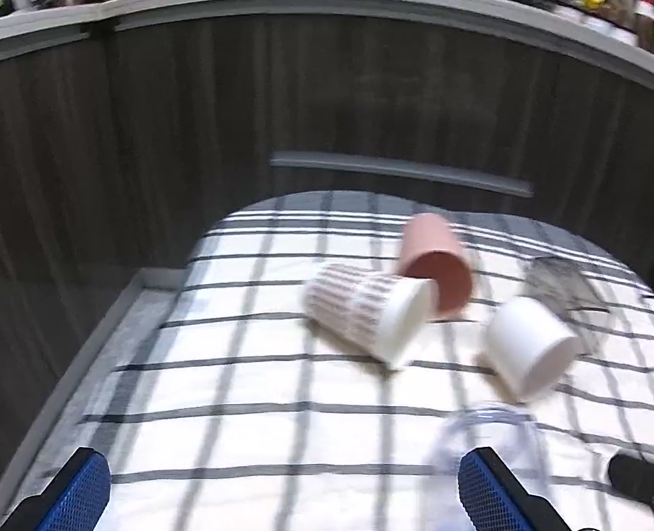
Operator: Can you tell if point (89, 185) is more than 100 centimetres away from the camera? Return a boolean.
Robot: false
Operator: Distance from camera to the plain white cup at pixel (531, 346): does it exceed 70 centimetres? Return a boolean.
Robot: false
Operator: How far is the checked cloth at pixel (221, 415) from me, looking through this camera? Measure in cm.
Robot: about 27.6 centimetres
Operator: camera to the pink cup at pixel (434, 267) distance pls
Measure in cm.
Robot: about 35.8 centimetres
